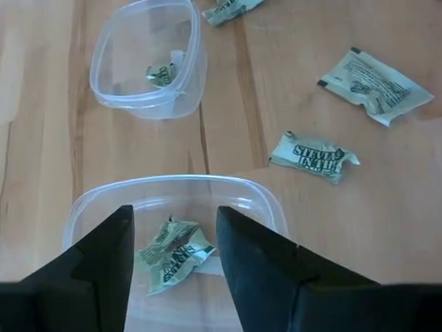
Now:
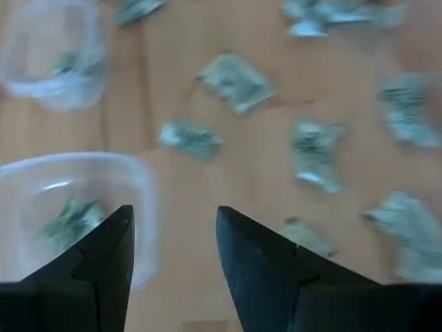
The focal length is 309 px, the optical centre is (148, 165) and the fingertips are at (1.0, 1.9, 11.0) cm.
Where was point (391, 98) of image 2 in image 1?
out of view
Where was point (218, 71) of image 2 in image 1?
[347, 75]
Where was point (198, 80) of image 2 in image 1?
[320, 85]
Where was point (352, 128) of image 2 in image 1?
out of view
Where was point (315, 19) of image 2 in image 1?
out of view
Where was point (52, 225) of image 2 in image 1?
[149, 252]
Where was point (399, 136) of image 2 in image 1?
out of view
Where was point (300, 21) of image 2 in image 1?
out of view
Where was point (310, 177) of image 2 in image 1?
out of view
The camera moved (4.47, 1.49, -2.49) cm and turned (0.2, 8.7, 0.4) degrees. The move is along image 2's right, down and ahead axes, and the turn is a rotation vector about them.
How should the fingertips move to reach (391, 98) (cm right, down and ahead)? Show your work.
Same point in image 1: out of view, so can't triangulate
Depth ≈ 20.0 cm
Right of the camera ≈ 16.0 cm
Down from the camera ≈ -4.4 cm
From the fingertips = (right, down, depth) - fingertips = (16.0, -4.4, 20.0) - (1.0, 1.9, 11.0) = (15.0, -6.3, 9.0) cm
Between the fingers? no
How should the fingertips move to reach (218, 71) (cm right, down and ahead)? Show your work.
Same point in image 1: (347, 75)
Lens distortion: small
Corrected for the turn = (347, 75) rotated by (-0.2, -8.7, -0.4) degrees = (285, 82)
Parallax in x = 285 - 218 = 67 px
Pixels from centre = 285 - 148 = 137 px
Depth = (focal length · move right - pixels from centre · move ahead) / parallax = (309 · 4.47 - 137 · (-2.49)) / 67 = (1381.23 - (-341.13)) / 67 = 1722.36 / 67 = 25.7 cm
Right of the camera = (x - centre x) · depth / focal length = (218 - 148) · 25.7 / 309 = 5.8 cm
Down from the camera = (y - centre y) · depth / focal length = (71 - 165) · 25.7 / 309 = -7.8 cm
From the fingertips = (right, down, depth) - fingertips = (5.8, -7.8, 25.7) - (1.0, 1.9, 11.0) = (4.8, -9.7, 14.7) cm
Between the fingers? no
